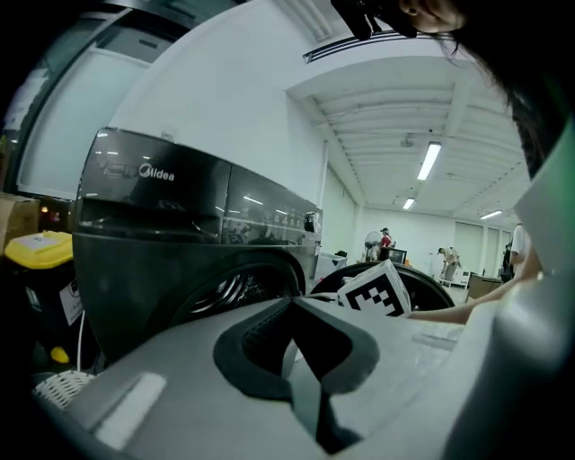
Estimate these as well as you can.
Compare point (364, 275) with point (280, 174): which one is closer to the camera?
point (364, 275)
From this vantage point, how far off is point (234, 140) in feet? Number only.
2.9
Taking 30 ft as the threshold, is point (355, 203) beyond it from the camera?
No
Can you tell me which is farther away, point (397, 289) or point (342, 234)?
point (342, 234)
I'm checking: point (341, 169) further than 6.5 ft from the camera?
Yes
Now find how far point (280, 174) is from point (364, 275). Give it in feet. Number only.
4.5
